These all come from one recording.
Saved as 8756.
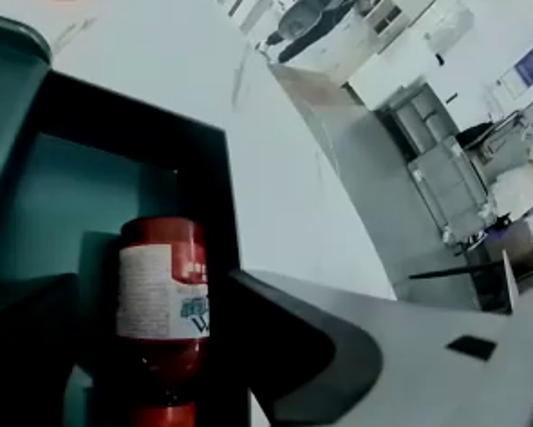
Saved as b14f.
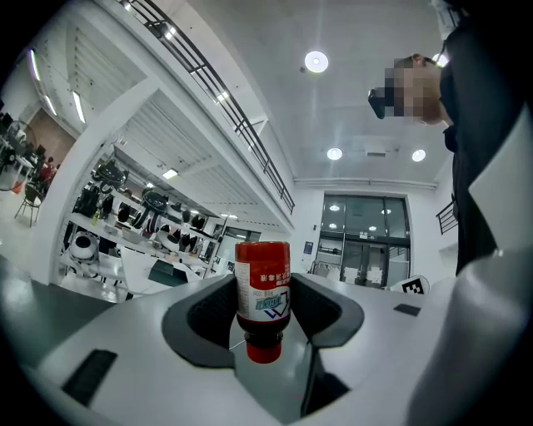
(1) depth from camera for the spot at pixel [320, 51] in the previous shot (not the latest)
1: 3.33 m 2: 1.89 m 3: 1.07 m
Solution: 1: 3.33 m
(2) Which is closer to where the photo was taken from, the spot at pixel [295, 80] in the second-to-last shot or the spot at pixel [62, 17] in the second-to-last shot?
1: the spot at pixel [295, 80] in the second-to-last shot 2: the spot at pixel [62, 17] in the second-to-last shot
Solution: 2: the spot at pixel [62, 17] in the second-to-last shot
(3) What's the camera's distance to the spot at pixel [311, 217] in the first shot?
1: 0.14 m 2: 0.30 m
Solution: 2: 0.30 m
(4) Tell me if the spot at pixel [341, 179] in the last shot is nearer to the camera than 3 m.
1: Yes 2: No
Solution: 2: No
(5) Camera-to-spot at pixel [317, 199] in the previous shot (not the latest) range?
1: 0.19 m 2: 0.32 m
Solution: 2: 0.32 m
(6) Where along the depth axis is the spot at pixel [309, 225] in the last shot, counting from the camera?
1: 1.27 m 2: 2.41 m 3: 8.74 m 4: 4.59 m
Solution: 4: 4.59 m
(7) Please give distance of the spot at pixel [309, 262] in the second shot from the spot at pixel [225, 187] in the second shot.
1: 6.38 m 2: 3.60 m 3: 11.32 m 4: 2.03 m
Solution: 2: 3.60 m
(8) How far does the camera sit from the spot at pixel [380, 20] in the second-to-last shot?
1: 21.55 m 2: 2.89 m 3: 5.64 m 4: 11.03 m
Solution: 2: 2.89 m
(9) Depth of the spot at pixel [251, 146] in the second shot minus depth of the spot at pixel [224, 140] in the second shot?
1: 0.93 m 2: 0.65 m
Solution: 1: 0.93 m
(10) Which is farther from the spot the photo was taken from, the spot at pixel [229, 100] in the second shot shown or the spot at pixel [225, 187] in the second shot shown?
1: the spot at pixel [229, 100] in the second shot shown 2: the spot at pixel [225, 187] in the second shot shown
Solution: 2: the spot at pixel [225, 187] in the second shot shown
